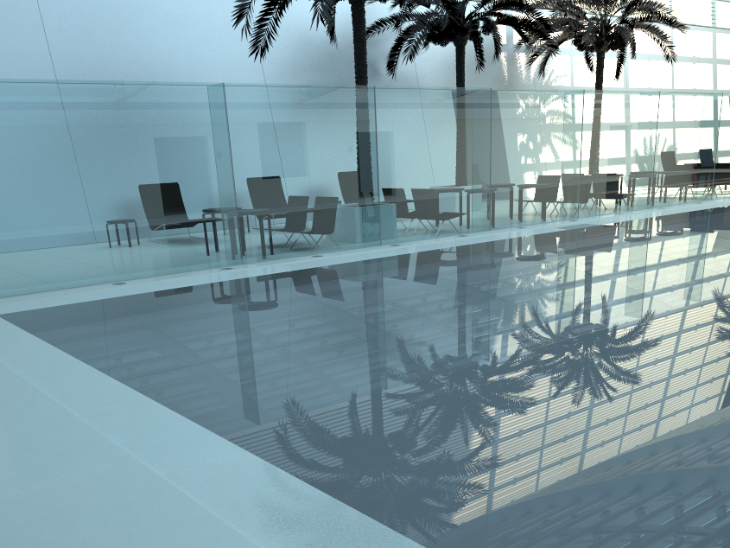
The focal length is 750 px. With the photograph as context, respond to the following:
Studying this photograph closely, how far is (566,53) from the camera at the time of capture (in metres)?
27.1

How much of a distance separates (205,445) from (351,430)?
0.91 meters

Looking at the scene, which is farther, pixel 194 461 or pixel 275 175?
pixel 275 175

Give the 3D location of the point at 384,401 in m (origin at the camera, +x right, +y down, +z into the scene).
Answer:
(0.14, 0.89, 5.26)

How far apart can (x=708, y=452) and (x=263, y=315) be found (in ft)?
17.8

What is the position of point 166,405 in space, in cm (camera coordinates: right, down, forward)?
(-144, 94, 541)

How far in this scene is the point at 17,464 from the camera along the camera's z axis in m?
4.29

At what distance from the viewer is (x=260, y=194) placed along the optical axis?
41.1 ft

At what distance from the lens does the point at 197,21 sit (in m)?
19.2

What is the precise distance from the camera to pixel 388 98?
1391 centimetres

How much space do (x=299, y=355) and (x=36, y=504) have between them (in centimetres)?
316

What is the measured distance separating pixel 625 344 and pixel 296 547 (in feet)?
13.9

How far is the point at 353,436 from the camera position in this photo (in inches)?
181

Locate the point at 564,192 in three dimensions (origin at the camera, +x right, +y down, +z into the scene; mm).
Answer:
(4358, -1729, 17087)

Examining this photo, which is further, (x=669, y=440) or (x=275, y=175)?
(x=275, y=175)

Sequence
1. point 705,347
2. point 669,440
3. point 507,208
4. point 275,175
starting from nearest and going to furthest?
1. point 669,440
2. point 705,347
3. point 275,175
4. point 507,208

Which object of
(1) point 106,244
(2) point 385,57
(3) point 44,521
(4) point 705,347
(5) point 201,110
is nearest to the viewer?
(3) point 44,521

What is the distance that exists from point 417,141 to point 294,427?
10244 mm

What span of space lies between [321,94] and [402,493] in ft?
33.4

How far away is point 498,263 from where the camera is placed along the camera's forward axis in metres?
11.6

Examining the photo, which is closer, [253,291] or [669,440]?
[669,440]

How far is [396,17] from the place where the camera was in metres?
21.0

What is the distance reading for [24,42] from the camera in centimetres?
1678
